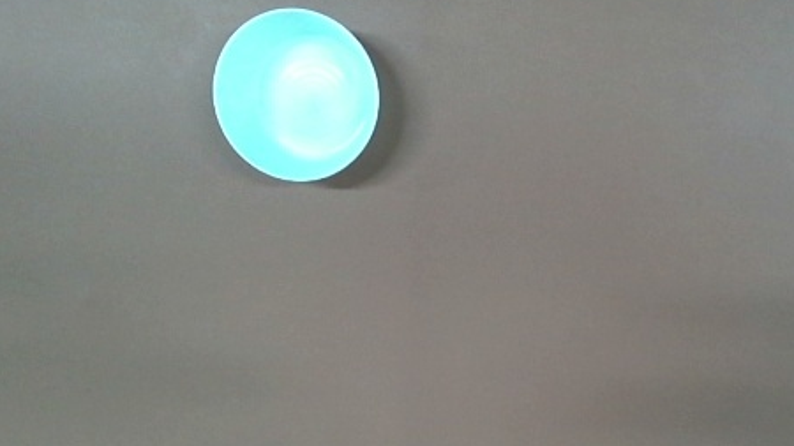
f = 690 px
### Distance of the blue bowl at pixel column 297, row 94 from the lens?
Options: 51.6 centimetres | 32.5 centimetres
51.6 centimetres

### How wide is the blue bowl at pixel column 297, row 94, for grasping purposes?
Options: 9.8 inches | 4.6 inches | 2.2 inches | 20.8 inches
4.6 inches

